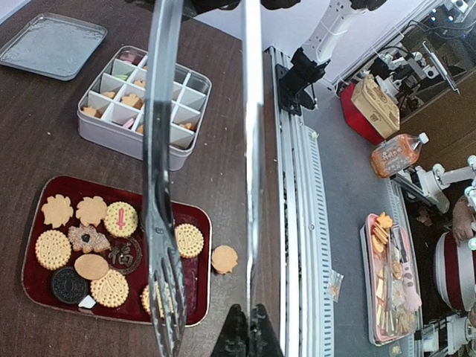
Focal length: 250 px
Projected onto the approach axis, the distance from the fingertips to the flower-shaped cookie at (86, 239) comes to 14.7 centimeters.
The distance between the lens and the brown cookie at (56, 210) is 25.2 centimeters.
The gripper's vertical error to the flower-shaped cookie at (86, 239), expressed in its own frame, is 8.3 centimeters down.
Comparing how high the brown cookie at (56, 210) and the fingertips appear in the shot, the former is higher.
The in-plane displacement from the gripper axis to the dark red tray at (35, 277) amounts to 25.2 centimeters to the left and 10.2 centimeters down.
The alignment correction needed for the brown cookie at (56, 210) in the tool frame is 23.6 centimeters to the left and 4.5 centimeters down.
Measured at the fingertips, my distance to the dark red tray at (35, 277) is 28.5 centimeters.
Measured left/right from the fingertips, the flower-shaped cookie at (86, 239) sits 19.8 centimeters to the left.
